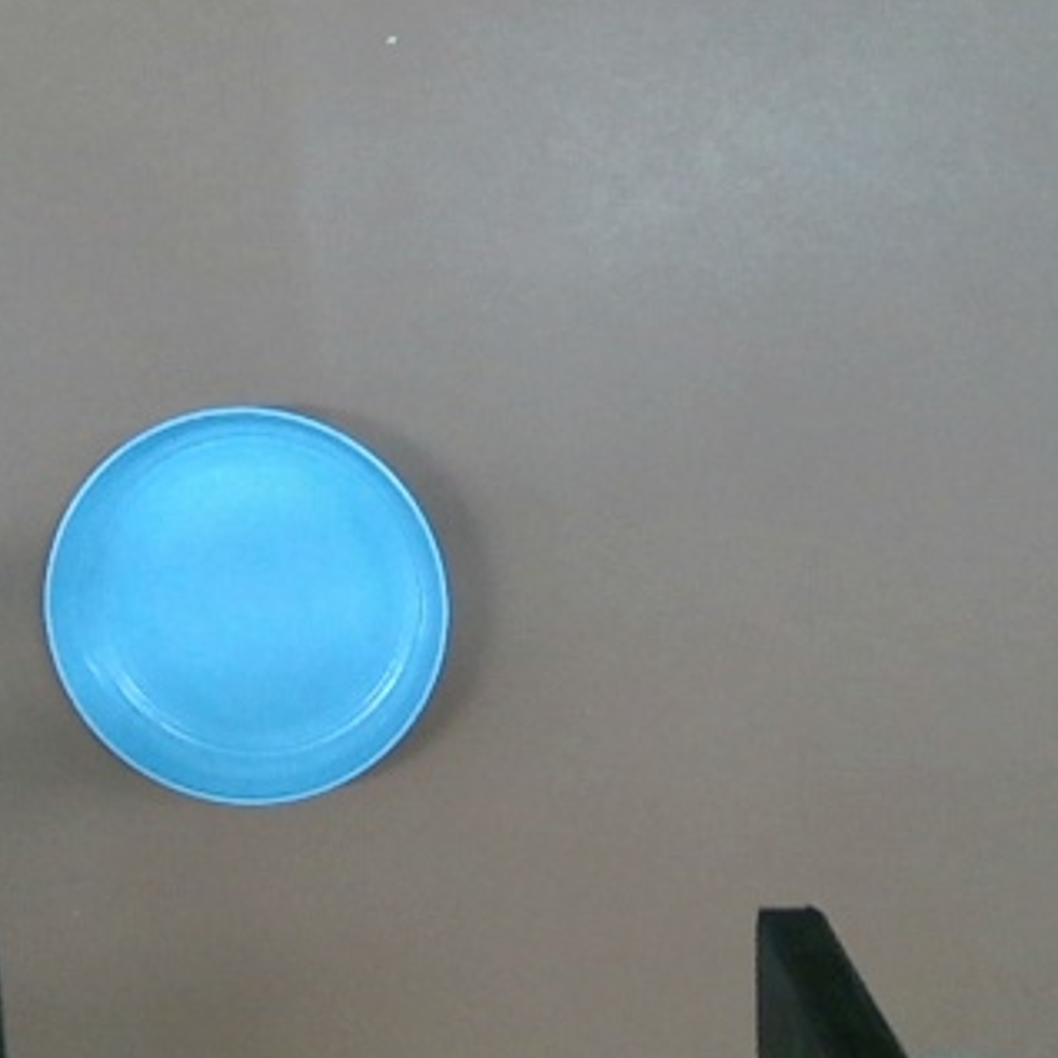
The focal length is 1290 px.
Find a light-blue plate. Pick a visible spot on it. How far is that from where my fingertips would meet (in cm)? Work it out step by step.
Where the fingertips would meet: pixel (379, 933), depth ≈ 16.4 cm
Light-blue plate: pixel (244, 593), depth ≈ 64.1 cm
Ahead = object depth − fingertip depth = 64.1 − 16.4 = 47.7 cm
Right of the fingertips ≈ -9.8 cm
Down from the fingertips ≈ 0.5 cm
Straight-line distance = √(ahead² + right² + down²) = √(47.7² + (-9.8)² + 0.5²) = 48.7 cm
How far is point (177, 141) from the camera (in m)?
0.620
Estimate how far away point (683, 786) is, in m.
0.652
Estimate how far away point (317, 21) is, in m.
0.611
